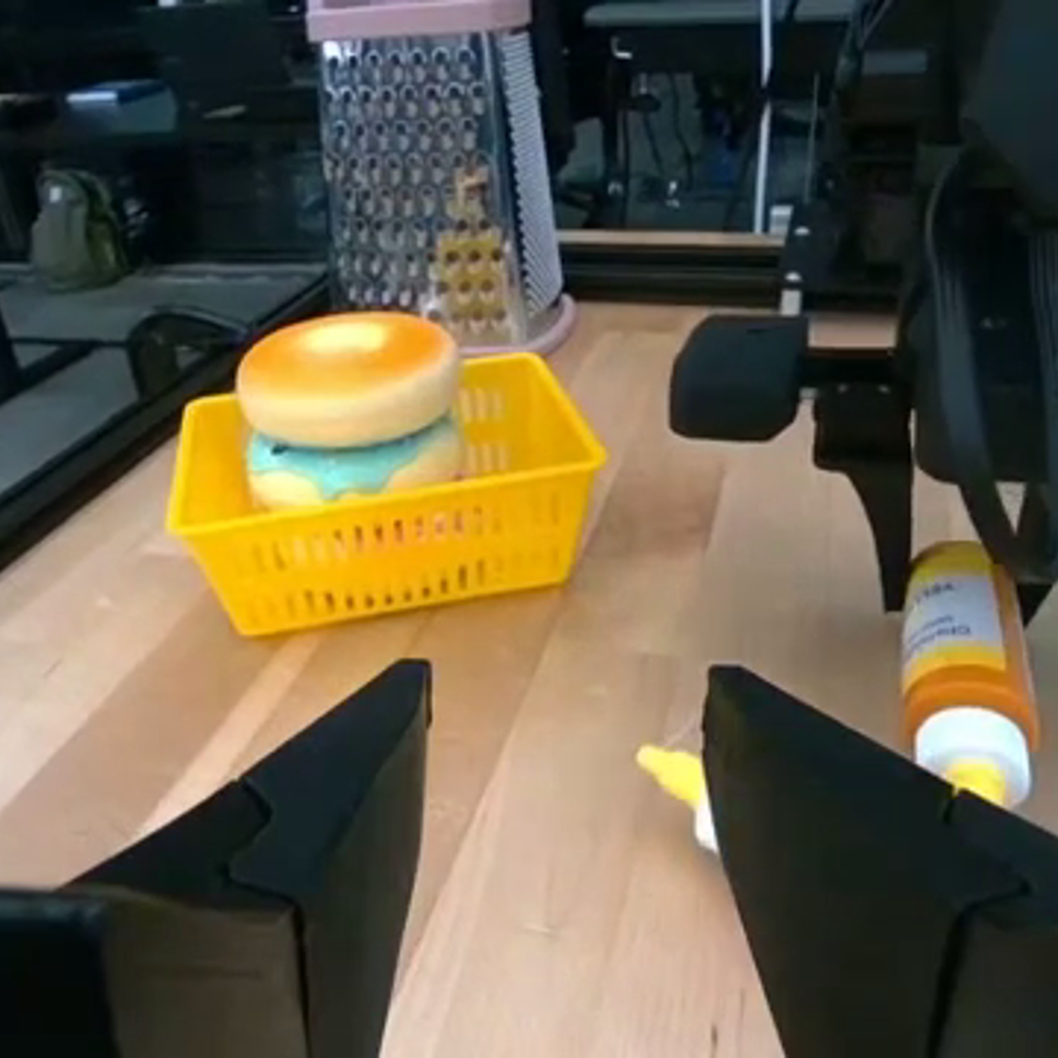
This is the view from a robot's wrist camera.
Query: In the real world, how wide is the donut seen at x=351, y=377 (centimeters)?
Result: About 7.8 centimeters.
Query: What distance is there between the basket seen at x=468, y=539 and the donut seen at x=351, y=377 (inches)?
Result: The distance is about 2.7 inches.
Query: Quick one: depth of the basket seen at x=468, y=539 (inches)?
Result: Its depth is about 13.4 inches.
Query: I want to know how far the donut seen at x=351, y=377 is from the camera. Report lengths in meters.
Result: About 0.329 meters from the camera.
